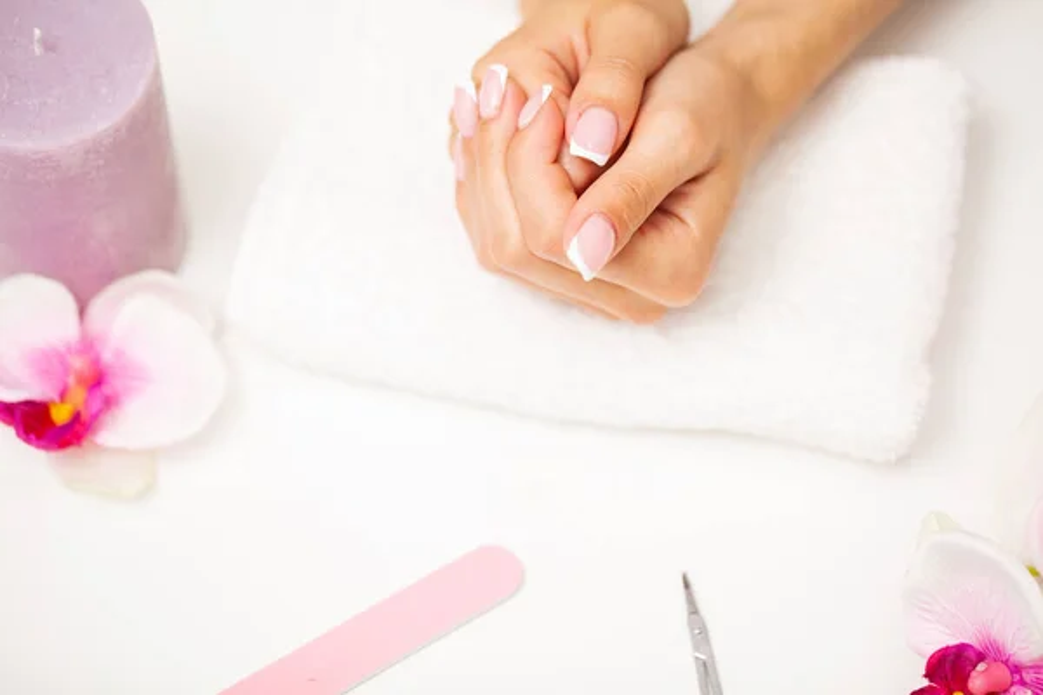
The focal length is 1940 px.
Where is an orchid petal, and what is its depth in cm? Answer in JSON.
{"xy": [157, 377], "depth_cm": 52.8}
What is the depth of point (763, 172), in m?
0.566
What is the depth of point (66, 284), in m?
0.529
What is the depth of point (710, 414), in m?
0.538
